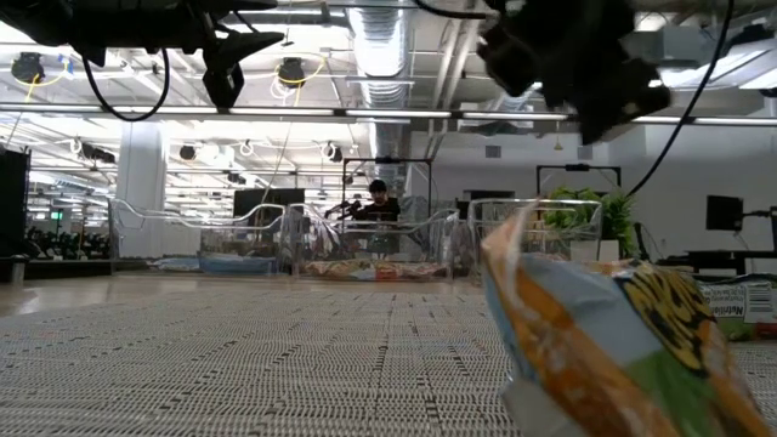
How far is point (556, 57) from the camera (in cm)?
24.8
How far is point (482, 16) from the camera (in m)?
0.330
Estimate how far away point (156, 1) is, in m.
0.402
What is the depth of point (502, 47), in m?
0.325
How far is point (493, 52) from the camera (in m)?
0.326
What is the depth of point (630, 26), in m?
0.283
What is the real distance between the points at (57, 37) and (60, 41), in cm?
0.9
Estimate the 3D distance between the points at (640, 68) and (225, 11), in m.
0.457
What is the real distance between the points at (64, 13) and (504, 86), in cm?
45.4
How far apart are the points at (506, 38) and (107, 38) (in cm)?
41.0
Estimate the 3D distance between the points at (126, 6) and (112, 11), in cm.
2.2
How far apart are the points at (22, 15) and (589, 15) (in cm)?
50.4
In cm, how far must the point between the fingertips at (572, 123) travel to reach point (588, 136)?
1.8
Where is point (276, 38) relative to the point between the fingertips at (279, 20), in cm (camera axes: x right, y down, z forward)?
-0.6, 1.6, 0.8
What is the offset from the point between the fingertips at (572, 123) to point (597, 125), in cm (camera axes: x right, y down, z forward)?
2.0, 0.0, 0.7
